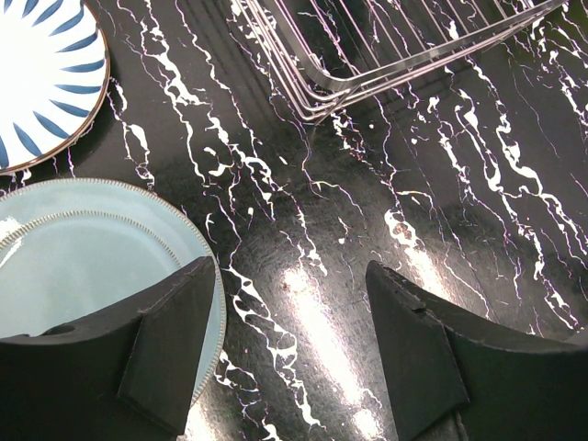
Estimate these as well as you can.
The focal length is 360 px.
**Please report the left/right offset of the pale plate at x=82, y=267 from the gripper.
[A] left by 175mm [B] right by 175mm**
[A]

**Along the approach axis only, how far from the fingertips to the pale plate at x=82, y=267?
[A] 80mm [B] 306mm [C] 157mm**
[A]

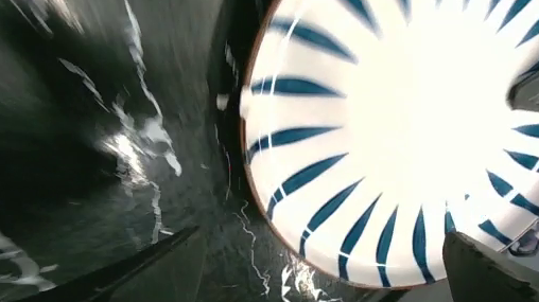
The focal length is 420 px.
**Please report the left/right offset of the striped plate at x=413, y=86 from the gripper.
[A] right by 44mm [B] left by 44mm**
[A]

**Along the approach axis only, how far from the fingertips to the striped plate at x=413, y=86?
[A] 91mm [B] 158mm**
[A]

